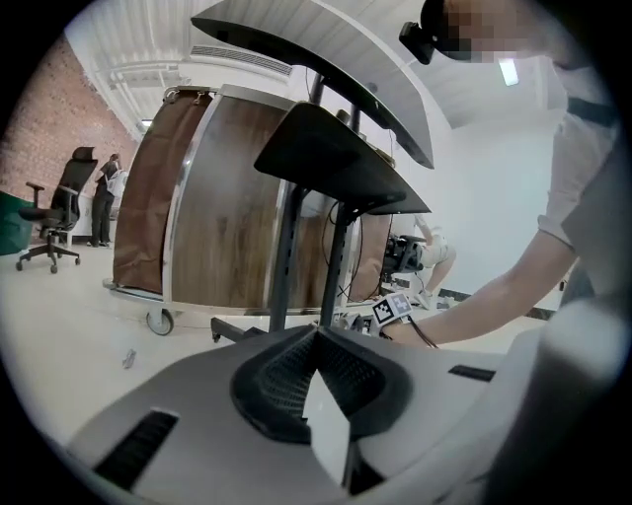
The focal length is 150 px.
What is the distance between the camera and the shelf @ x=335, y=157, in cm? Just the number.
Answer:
25.3
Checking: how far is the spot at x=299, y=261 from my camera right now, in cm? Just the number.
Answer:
63.2
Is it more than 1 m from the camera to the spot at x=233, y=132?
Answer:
No
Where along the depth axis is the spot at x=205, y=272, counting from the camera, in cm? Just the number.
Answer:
46.5
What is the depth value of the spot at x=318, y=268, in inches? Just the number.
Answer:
26.6
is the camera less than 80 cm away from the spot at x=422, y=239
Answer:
No
